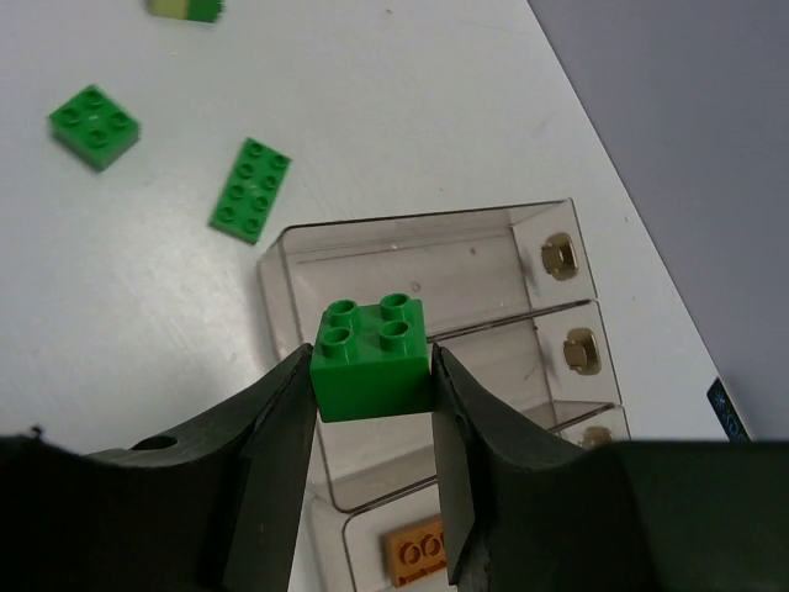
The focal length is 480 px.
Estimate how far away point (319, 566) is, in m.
0.301
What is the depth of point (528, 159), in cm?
44.0
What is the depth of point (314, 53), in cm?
35.4
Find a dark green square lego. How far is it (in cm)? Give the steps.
Pixel: (96, 130)
Edge pixels: (73, 150), (114, 104)
Size in the image = √((114 - 73)² + (150 - 104)²) = 62 px
Physical size ≈ 3.4 cm
Distance = focal length · physical size / size in the image = 480 · 3.4 / 62 = 26.3 cm
